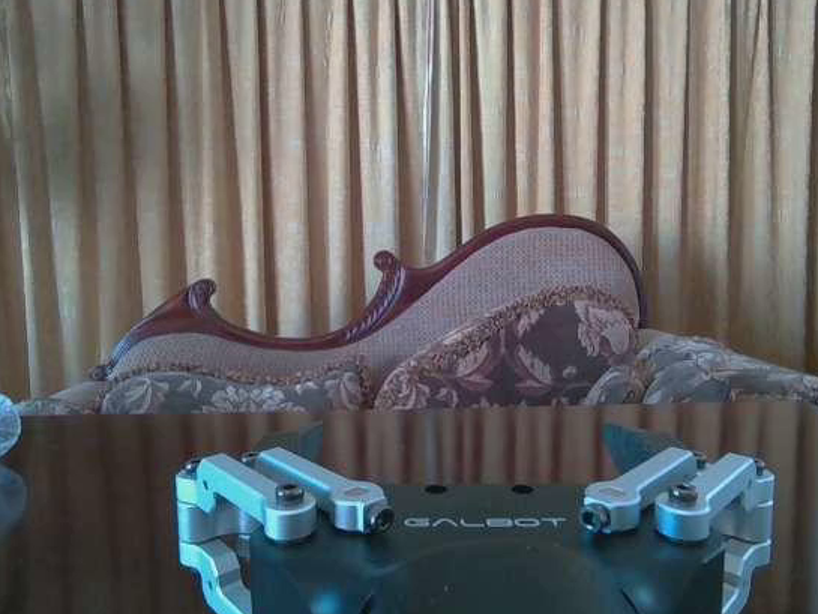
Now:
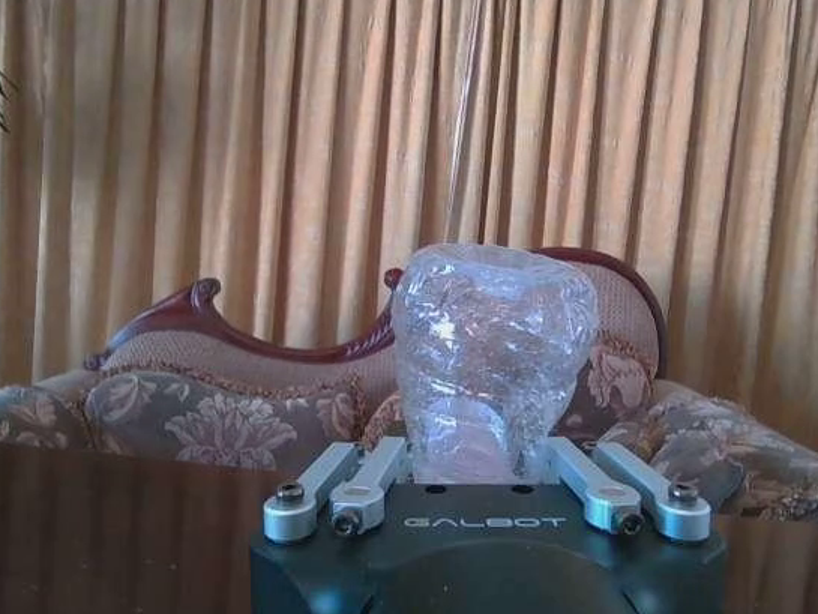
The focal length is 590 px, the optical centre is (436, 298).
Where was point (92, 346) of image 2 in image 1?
[88, 360]
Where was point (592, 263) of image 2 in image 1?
[567, 227]
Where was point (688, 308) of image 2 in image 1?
[660, 261]
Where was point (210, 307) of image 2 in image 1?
[208, 307]
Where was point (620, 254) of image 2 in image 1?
[592, 217]
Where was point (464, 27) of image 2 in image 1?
[421, 15]
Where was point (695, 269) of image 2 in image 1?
[663, 225]
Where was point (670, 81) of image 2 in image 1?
[621, 50]
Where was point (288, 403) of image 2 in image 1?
[298, 387]
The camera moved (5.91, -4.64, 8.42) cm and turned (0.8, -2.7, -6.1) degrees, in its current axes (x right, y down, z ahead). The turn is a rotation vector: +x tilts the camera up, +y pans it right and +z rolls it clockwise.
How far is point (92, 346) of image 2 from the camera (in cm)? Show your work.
In image 1: (88, 360)
Lens distortion: small
Corrected for the turn = (88, 360) rotated by (-0.8, 2.7, 6.1) degrees = (119, 332)
Shift in x = 119 − 92 = 27 px
Pixels from centre = 119 − 436 = -317 px
Depth = (focal length × move right − pixels from centre × move ahead) ÷ shift = (590 × 5.91 − (-317) × 8.42) ÷ 27 = (3486.9 − (-2669.14)) ÷ 27 = 6156.04 ÷ 27 = 228.0 cm
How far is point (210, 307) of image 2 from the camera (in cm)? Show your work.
In image 1: (208, 307)
Lens distortion: small
Corrected for the turn = (208, 307) rotated by (-0.8, 2.7, 6.1) degrees = (239, 293)
Shift in x = 239 − 210 = 29 px
Pixels from centre = 239 − 436 = -197 px
Depth = (focal length × move right − pixels from centre × move ahead) ÷ shift = (590 × 5.91 − (-197) × 8.42) ÷ 29 = (3486.9 − (-1658.74)) ÷ 29 = 5145.64 ÷ 29 = 177.4 cm
